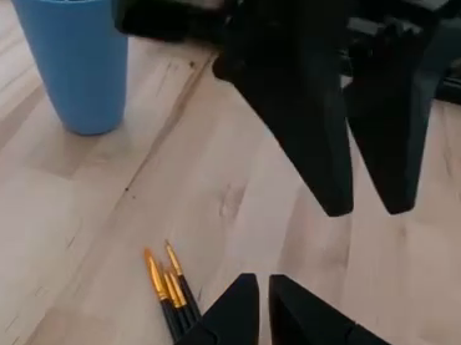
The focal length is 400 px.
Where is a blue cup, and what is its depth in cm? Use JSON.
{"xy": [76, 41], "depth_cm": 28.5}
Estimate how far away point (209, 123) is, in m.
0.39
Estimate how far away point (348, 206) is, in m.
0.15
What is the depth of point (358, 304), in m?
0.28
